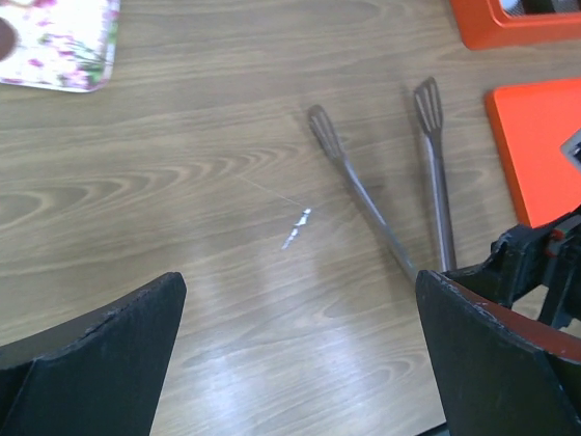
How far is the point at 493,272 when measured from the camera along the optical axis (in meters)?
0.265

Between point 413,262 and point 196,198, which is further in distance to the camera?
point 413,262

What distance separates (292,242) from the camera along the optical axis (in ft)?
1.260

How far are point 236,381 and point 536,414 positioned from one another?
1.023 feet

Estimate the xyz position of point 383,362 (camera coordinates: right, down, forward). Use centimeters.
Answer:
(9.1, 14.1, 38.8)

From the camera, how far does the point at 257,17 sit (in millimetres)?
417

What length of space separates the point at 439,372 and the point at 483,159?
40.6 cm

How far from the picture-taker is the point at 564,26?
0.489 m

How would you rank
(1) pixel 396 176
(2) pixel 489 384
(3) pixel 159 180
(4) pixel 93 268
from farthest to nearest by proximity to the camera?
(1) pixel 396 176, (3) pixel 159 180, (4) pixel 93 268, (2) pixel 489 384

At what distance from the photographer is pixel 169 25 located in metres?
0.389

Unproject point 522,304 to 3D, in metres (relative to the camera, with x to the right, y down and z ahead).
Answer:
(0.262, 0.098, 0.443)

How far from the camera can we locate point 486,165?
0.465m

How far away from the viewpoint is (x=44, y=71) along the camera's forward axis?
0.348m

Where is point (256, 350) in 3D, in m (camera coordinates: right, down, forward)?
(-0.030, 0.118, 0.357)

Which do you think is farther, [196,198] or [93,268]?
[196,198]

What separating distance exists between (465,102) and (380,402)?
0.348 meters

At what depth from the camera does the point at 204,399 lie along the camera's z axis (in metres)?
0.339

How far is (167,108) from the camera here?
375mm

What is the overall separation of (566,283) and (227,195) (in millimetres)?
272

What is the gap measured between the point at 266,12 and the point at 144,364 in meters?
0.397

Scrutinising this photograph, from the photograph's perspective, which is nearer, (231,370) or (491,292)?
(491,292)

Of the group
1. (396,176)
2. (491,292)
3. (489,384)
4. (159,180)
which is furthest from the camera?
(396,176)

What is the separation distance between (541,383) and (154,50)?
40.0 cm
